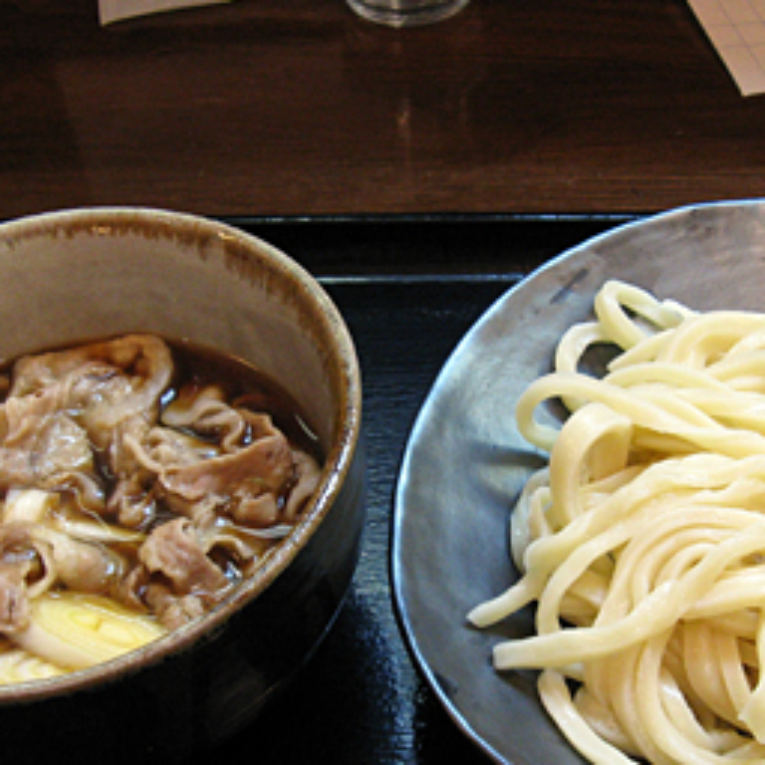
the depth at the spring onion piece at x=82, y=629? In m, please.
I'd estimate 0.383 m.
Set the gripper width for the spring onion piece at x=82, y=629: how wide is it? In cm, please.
1.8 cm, roughly.
